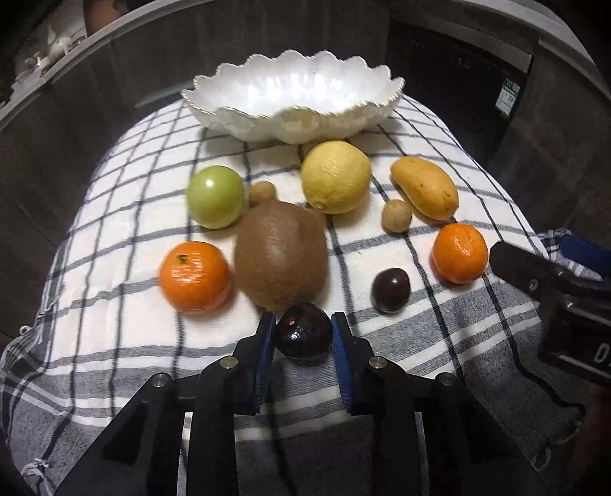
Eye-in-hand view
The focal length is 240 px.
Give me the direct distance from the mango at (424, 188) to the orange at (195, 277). Approximately 7.2 inches
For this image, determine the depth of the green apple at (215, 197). Approximately 6.0 inches
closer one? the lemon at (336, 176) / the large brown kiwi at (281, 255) The large brown kiwi
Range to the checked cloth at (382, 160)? Approximately 9.1 inches
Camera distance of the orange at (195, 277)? Approximately 4.8 inches
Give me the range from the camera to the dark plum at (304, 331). Approximately 4.2 inches
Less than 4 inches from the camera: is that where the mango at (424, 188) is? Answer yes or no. No
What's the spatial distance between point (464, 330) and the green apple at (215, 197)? Approximately 8.0 inches
